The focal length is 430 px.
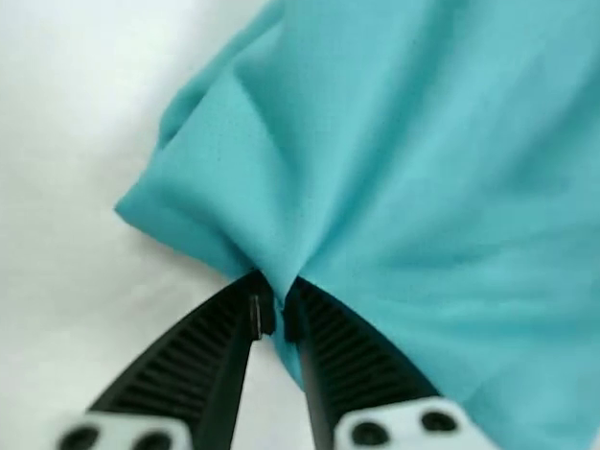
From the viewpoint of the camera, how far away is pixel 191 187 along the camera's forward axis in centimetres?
12.2

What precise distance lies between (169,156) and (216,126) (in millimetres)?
16

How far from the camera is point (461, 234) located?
146 millimetres

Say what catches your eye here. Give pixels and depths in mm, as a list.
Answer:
- teal shirt (425, 177): 135 mm

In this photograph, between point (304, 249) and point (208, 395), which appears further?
point (304, 249)

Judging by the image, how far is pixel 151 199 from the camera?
0.12 m

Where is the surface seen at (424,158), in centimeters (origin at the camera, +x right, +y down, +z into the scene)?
(3.8, -2.0, 13.4)

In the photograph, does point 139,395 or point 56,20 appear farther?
point 56,20

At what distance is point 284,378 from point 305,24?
11.9 centimetres

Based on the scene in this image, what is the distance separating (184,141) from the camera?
0.393 ft

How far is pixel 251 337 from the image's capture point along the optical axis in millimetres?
117

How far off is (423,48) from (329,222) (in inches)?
2.24

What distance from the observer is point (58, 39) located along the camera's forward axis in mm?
119

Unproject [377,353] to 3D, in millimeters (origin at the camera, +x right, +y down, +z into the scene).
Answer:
(17, 28, 94)

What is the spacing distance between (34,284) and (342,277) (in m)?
0.10

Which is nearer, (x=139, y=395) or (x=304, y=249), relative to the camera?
(x=139, y=395)

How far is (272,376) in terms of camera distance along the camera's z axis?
160mm

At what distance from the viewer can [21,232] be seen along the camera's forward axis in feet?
0.46
